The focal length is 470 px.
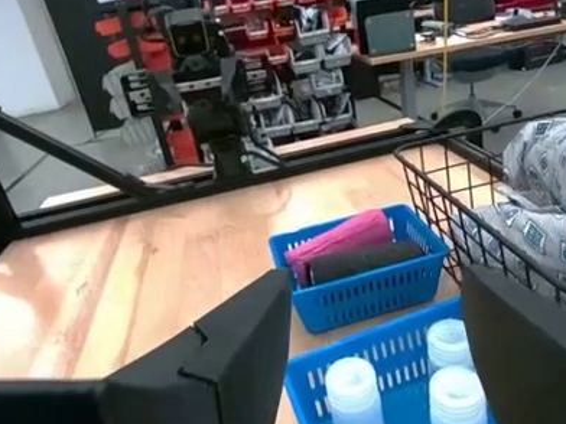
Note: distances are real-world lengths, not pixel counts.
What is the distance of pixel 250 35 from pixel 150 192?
165.5 centimetres

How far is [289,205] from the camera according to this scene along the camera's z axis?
701mm

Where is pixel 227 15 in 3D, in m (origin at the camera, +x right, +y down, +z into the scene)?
(-0.249, -0.904, 2.157)

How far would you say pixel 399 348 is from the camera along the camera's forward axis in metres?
0.341

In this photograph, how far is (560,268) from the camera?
0.291 meters

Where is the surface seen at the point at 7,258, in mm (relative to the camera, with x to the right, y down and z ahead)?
(-400, 68, 726)

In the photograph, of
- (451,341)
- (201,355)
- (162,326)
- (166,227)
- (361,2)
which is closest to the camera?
(201,355)

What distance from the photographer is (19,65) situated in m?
4.198

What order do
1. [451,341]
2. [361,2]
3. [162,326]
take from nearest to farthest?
[451,341], [162,326], [361,2]

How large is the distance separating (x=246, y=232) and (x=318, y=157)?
234 millimetres

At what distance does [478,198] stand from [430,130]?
251 mm

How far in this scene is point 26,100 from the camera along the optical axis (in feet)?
14.194

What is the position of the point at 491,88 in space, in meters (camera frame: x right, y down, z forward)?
(1.619, -0.959, 3.441)

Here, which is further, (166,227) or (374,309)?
(166,227)

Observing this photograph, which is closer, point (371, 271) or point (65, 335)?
point (371, 271)

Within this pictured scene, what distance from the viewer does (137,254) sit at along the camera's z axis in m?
0.655

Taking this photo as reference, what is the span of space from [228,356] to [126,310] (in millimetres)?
508

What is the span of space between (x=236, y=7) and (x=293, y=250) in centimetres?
193.8

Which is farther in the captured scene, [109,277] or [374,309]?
[109,277]

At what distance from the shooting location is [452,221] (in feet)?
1.279

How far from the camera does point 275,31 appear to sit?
7.289 feet

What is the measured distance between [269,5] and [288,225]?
5.979 feet

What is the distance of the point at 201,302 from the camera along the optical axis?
52.0 cm
